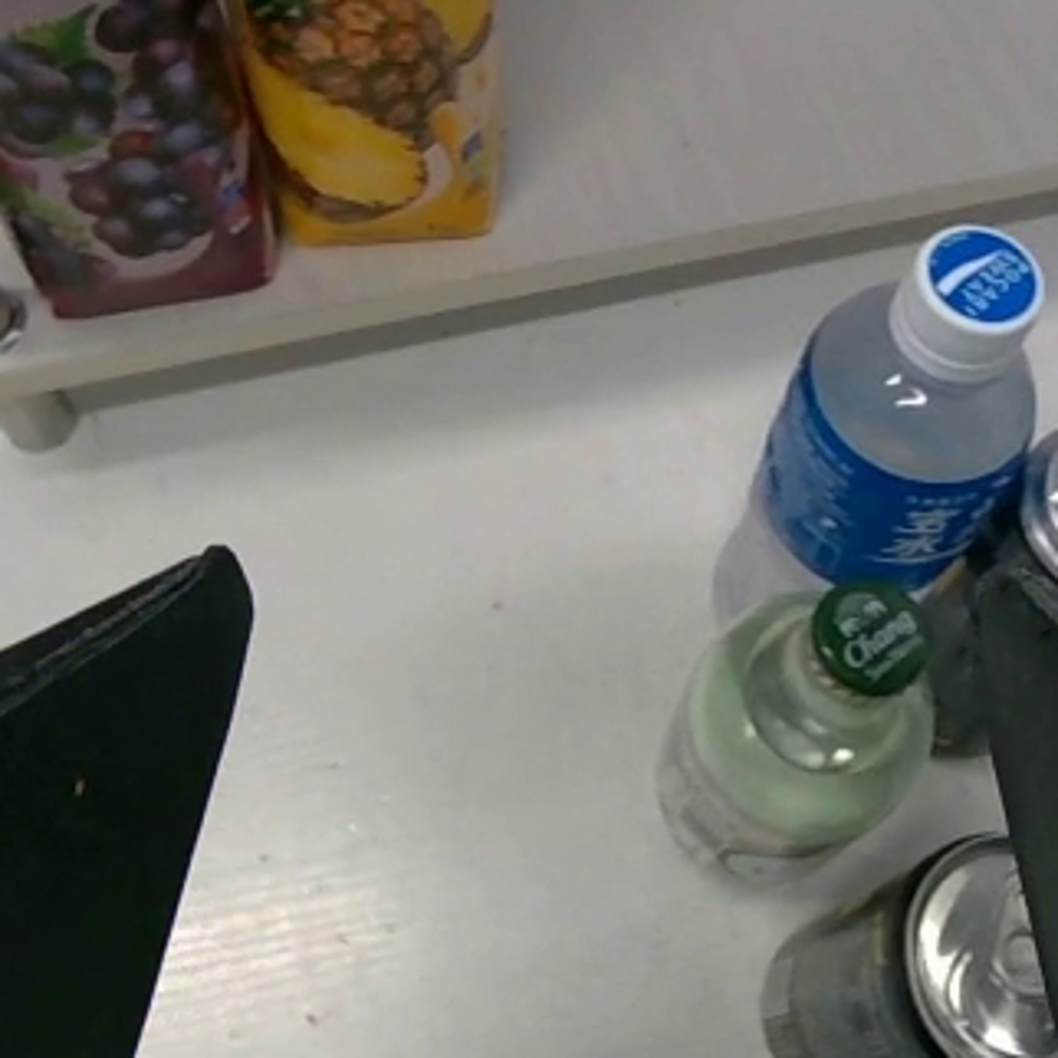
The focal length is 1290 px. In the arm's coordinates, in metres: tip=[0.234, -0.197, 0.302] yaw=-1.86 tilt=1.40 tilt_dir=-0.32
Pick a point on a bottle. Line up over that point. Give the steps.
Bottle: at (800, 737)
Spot straight below the gripper: (514, 953)
Error right in the picture ≈ 0.061 m
Error up in the picture ≈ 0.033 m
Picture right, in the arm's axes = (cos(yaw), sin(yaw)) = (cos(-1.86), sin(-1.86)) = (-0.285, -0.958)
Picture up, in the arm's axes = (-sin(yaw), cos(yaw)) = (0.958, -0.285)
Move = error right · picture right + error up · picture up = 0.061 · (-0.285, -0.958) + 0.033 · (0.958, -0.285) = (0.014, -0.068) m
Target = tip + move = (0.234, -0.197) + (0.014, -0.068) = (0.248, -0.265) m
Distance to move = √(0.014² + (-0.068)²) = 0.069 m
Already lined up (within 0.02 m)? 0.069 ≥ 0.02, so no
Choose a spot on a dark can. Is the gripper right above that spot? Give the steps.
Dark can: at (901, 1000)
Spot straight below the gripper: (514, 953)
Error right in the picture ≈ 0.079 m
Error up in the picture ≈ -0.027 m
Picture right, in the arm's axes = (cos(yaw), sin(yaw)) = (cos(-1.86), sin(-1.86)) = (-0.285, -0.958)
Picture up, in the arm's axes = (-sin(yaw), cos(yaw)) = (0.958, -0.285)
Move = error right · picture right + error up · picture up = 0.079 · (-0.285, -0.958) + (-0.027) · (0.958, -0.285) = (-0.048, -0.068) m
Target = tip + move = (0.234, -0.197) + (-0.048, -0.068) = (0.186, -0.265) m
Distance to move = √((-0.048)² + (-0.068)²) = 0.083 m
Lined up (within 0.02 m)? 0.083 ≥ 0.02, so no
